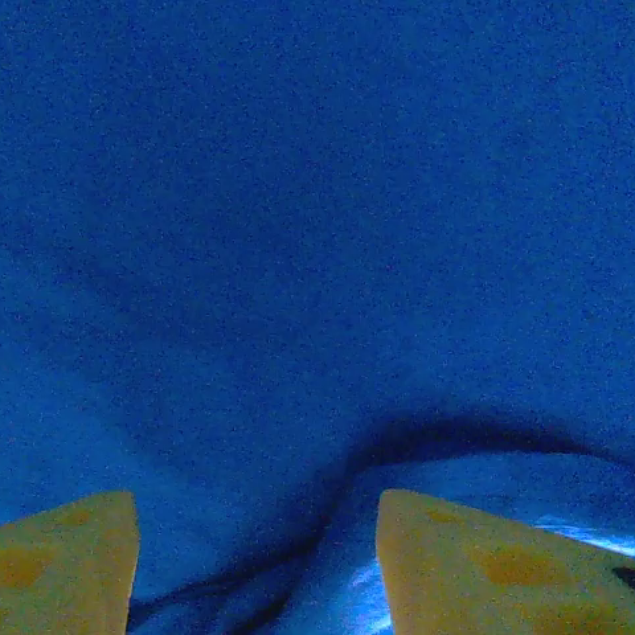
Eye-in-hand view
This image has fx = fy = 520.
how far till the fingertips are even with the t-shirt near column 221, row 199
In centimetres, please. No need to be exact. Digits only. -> 4
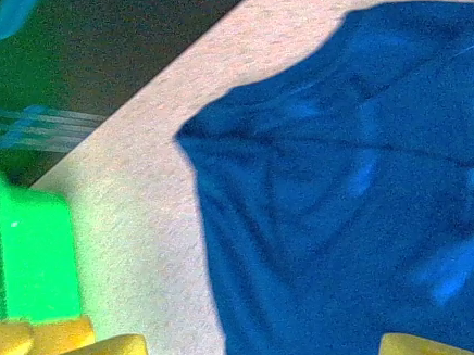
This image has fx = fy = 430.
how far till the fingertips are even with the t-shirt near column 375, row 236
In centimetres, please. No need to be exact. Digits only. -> 17
